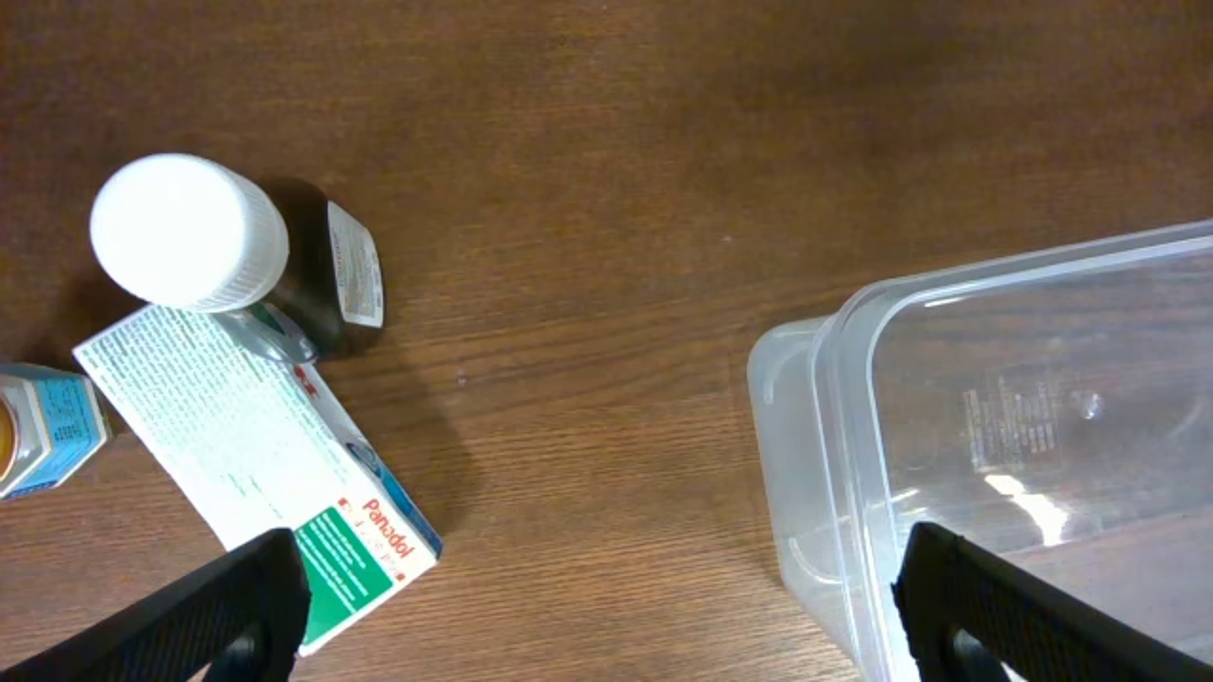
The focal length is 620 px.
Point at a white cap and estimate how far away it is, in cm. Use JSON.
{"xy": [192, 245], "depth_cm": 11.8}
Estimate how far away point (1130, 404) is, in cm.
26.7
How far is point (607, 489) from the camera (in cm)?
23.9
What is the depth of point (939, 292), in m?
0.146
